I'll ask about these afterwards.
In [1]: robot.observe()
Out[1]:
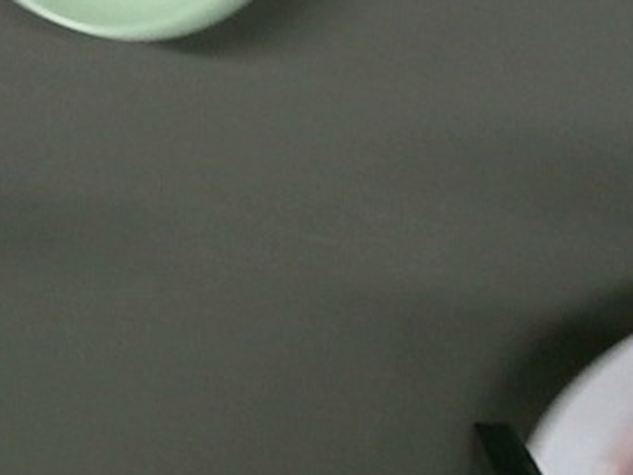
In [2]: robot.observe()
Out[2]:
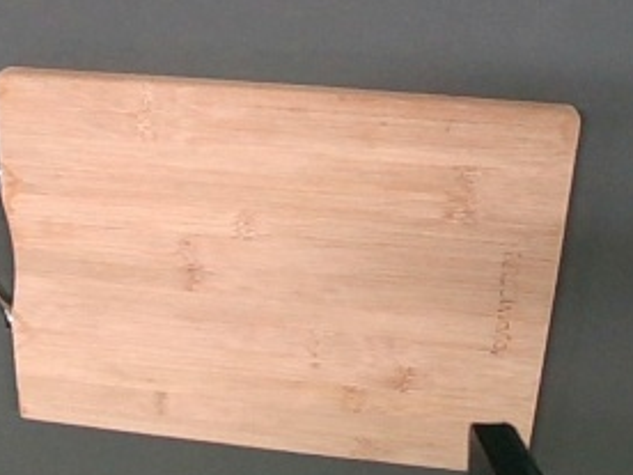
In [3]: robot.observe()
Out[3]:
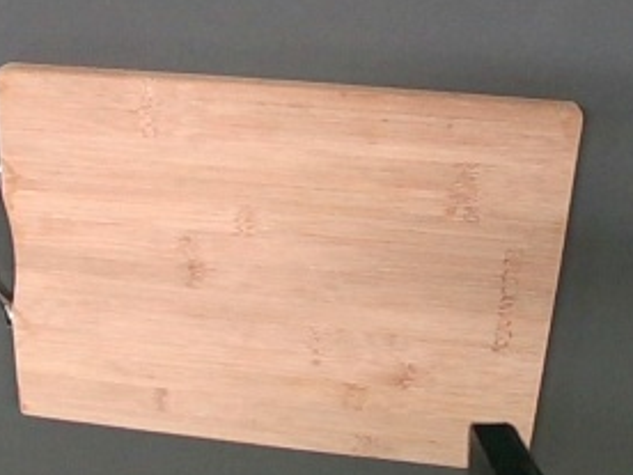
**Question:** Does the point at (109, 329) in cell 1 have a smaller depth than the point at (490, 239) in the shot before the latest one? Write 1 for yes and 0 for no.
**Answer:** 1

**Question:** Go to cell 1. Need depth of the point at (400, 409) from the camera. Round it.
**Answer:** 44 cm

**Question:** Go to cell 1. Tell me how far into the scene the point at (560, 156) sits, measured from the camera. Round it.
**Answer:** 38 cm

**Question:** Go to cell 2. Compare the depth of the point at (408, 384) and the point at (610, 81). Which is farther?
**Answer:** the point at (408, 384)

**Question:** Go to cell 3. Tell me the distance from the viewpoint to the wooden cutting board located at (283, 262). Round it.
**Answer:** 53 cm

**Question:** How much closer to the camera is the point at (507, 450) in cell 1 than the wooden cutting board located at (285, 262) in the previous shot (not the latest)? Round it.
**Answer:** 39 cm

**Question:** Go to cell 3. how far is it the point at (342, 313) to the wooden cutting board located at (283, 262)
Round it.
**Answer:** 5 cm

